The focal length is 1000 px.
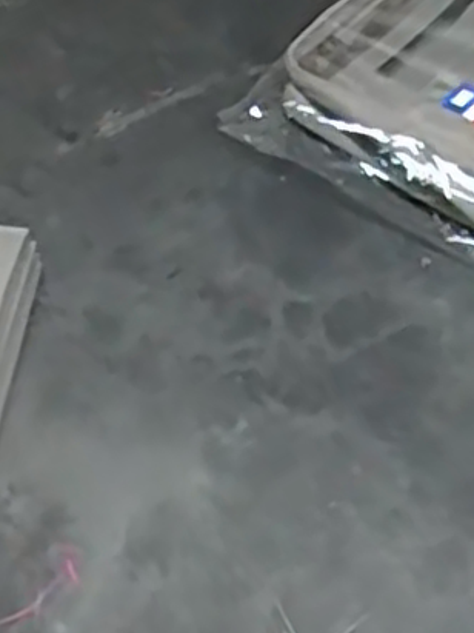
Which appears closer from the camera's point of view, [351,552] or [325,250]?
[351,552]

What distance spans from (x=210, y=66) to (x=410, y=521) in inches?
13.60

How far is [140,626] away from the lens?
1.505 feet

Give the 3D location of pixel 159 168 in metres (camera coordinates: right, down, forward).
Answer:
(-0.048, -0.092, 0.623)

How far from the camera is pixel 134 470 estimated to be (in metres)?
0.504

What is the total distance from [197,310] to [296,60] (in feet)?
0.593

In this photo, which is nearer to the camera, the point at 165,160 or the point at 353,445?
the point at 353,445

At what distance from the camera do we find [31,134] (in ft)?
2.055

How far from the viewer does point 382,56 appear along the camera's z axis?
632 mm

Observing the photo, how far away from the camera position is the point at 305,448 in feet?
1.679

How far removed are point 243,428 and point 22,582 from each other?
0.129 meters

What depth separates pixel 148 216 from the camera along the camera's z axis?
0.602 meters

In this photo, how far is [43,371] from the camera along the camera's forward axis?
52.8 cm

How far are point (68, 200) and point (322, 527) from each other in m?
0.253

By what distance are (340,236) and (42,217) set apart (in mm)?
178

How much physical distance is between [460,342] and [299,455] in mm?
117

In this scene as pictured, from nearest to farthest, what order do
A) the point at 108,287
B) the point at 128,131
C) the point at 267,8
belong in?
the point at 108,287
the point at 128,131
the point at 267,8

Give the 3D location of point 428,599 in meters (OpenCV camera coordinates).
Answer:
(0.088, 0.129, 0.465)

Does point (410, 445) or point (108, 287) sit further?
point (108, 287)

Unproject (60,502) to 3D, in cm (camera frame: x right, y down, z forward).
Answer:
(-8.5, 8.9, 49.6)

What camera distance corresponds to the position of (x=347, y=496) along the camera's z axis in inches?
19.52

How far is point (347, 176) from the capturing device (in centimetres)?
58.4

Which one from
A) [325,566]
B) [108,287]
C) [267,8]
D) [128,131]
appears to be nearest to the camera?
[325,566]
